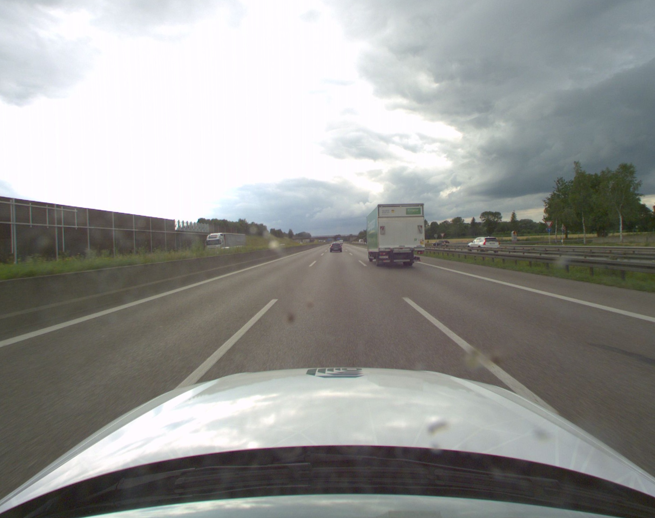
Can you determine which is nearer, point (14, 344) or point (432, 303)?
point (14, 344)

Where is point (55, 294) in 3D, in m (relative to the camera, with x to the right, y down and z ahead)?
(-5.88, 0.76, 7.46)

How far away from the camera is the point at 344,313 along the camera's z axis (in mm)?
7202

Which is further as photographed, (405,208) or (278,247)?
(278,247)

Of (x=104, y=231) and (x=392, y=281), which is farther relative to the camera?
(x=104, y=231)

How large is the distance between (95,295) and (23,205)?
120ft

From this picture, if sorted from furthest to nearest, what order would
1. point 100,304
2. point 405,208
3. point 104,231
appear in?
point 104,231 > point 405,208 > point 100,304

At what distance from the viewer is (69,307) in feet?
25.4

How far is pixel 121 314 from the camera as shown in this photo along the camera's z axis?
24.9 feet

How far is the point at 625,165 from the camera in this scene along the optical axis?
38.7 m

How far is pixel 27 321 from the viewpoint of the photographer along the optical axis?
6.68 metres

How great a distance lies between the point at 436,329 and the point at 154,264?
957cm

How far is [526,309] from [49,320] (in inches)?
390

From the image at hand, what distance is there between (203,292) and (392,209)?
408 inches

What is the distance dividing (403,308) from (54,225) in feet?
147

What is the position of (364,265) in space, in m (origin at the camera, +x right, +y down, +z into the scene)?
(2.24, 0.37, 20.67)

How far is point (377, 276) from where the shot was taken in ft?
47.2

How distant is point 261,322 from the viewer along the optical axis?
658cm

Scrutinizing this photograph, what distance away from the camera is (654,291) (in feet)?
30.5

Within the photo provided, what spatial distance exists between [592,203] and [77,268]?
55.0 metres

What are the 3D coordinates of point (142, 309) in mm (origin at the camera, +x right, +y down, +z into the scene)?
(-4386, 1162, 8188)

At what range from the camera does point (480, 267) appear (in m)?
17.9

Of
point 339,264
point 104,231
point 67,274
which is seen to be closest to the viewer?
point 67,274
